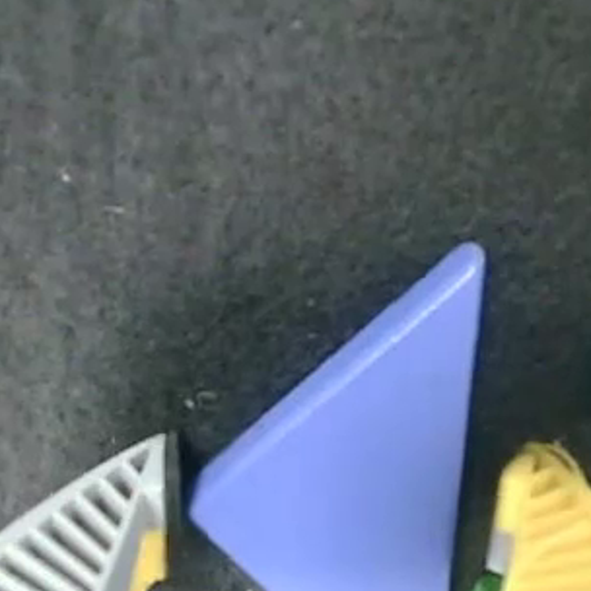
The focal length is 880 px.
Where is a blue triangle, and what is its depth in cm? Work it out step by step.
Pixel: (331, 500)
Opposite edges: (210, 463), (457, 490)
Apparent size = sqrt((457 - 210)^2 + (490 - 463)^2) = 248 px
True size ≈ 3.0 cm
Depth = focal length * true size / apparent size = 880 * 3.0 / 248 = 10.6 cm
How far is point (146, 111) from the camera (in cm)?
10.1
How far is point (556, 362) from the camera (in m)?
0.11
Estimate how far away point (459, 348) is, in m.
0.10
